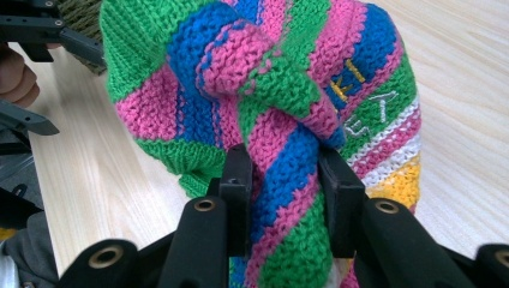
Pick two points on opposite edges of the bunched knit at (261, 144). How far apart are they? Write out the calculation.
Physical span ≈ 10.1 cm
Endpoints: (138, 144), (419, 144)
Apparent span = 419 - 138 = 281 px
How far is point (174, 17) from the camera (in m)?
0.065
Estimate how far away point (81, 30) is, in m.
0.289
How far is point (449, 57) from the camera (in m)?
0.226
